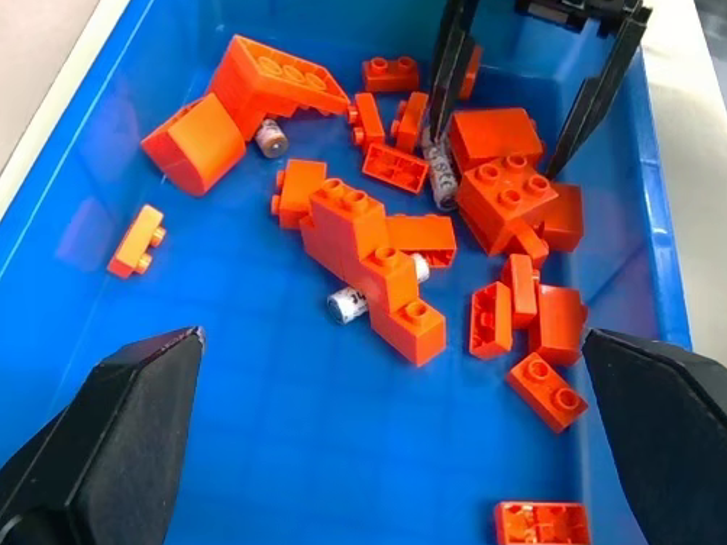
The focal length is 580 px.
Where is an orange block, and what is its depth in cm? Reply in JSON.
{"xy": [146, 231], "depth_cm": 23.5}
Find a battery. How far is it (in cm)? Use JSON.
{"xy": [271, 139], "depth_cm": 26.4}
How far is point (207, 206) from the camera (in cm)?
25.7
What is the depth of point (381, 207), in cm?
20.7
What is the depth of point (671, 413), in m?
0.075
